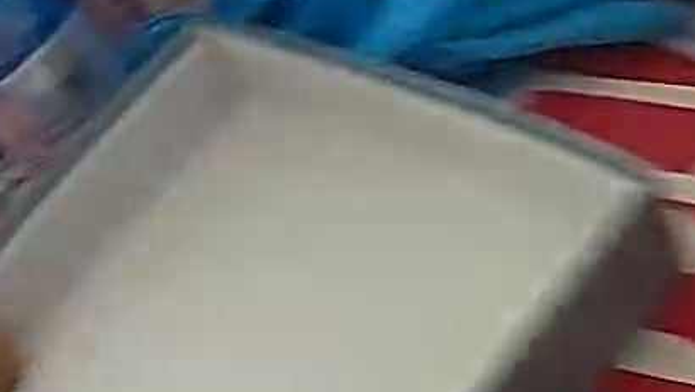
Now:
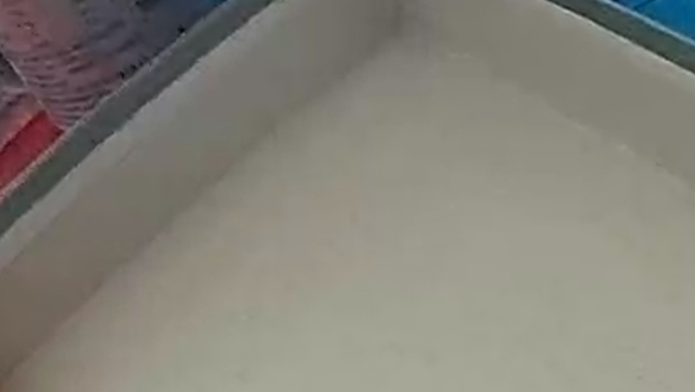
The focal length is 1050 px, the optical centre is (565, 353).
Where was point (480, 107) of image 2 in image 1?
[283, 128]
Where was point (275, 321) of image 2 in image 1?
[167, 271]
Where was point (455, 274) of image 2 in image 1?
[262, 223]
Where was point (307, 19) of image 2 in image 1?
[174, 92]
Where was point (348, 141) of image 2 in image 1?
[210, 164]
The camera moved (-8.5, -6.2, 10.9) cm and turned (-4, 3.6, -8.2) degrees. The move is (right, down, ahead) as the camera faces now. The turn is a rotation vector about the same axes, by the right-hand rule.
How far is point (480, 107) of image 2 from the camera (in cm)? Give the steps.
Same point in image 1: (283, 128)
Lens distortion: too large to triangulate
Estimated depth ≈ 21.9 cm
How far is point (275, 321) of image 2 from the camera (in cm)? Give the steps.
Same point in image 1: (167, 271)
Lens distortion: too large to triangulate
Estimated depth ≈ 20.1 cm
